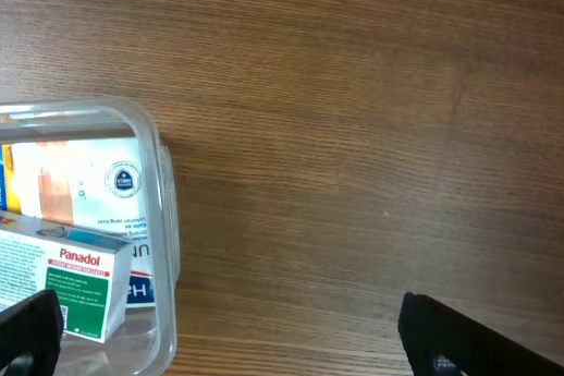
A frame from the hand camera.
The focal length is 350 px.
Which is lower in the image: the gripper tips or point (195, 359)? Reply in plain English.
Point (195, 359) is lower in the image.
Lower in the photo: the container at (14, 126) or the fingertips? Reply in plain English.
In the photo, the fingertips appear lower than the container at (14, 126).
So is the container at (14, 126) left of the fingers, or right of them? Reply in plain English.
Aligning the TCP with the container requires a shift to the left.
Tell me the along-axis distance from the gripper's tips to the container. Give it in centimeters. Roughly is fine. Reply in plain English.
Along the tool axis, the container sits beyond the tool tip by 13cm.
